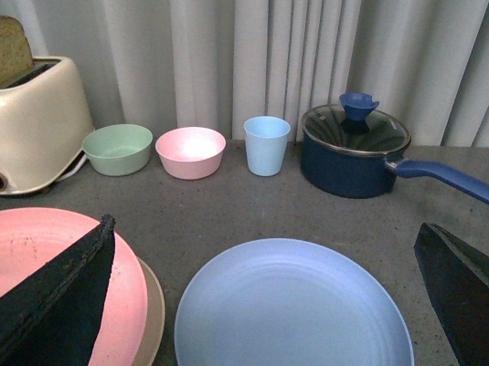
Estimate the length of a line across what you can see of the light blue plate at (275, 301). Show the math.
Actual size ≈ 22.0 cm
Edge pixels: (180, 302), (393, 302)
Size in pixels = 393 - 180 = 213 px
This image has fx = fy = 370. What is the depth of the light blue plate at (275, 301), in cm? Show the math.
Distance = focal length × actual size / size in pixels = 370 × 22.0 / 213 = 38.2 cm
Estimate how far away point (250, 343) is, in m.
0.357
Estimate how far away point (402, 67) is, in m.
0.649
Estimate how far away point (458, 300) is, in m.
0.083
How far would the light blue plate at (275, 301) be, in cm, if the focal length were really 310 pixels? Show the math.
Distance = focal length × actual size / size in pixels = 310 × 22.0 / 213 = 32.0 cm
